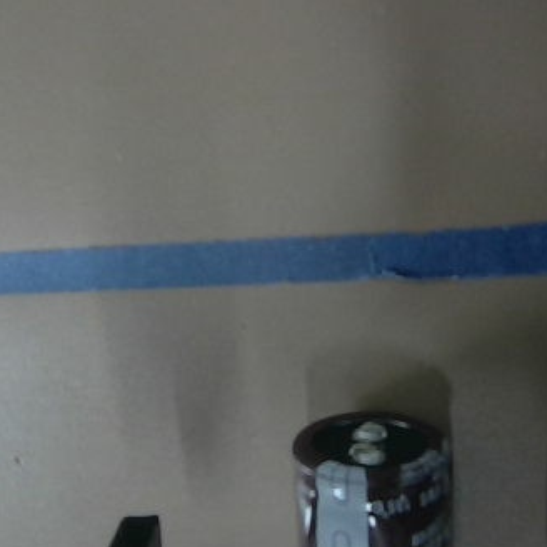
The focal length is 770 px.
<question>my fingertips and the capacitor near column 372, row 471, less than 2 centimetres apart? True or false?</question>
<answer>False.</answer>
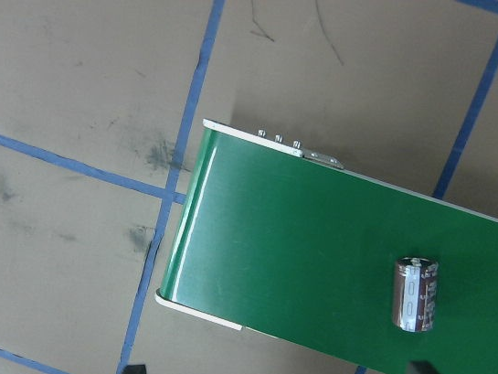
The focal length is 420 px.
<question>my fingertips and the capacitor, less than 10 centimetres apart? True or false?</question>
<answer>False.</answer>
